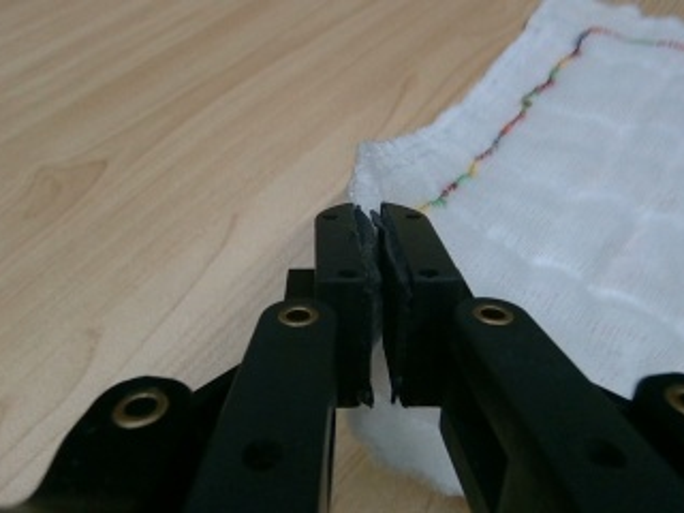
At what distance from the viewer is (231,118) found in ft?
0.69

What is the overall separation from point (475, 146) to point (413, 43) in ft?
0.24

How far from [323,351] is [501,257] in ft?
0.42

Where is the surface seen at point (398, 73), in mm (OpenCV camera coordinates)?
(28, -90, 229)

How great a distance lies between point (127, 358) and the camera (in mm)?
154

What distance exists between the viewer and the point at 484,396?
0.214ft

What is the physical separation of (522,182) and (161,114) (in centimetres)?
16.3

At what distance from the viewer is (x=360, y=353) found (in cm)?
8.2

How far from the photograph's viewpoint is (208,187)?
0.19 m

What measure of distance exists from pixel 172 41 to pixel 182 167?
0.09 m

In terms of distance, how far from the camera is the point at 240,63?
0.23m

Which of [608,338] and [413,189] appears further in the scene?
[413,189]

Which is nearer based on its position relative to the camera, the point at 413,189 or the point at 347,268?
the point at 347,268

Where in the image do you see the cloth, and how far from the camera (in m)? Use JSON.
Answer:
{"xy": [631, 193], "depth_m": 0.196}

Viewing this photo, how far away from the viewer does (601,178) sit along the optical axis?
20.0 centimetres

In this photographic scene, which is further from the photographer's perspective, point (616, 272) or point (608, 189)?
point (608, 189)

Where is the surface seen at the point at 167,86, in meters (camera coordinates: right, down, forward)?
(-0.083, -0.081, 0.220)

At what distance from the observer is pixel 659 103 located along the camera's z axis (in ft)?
0.74
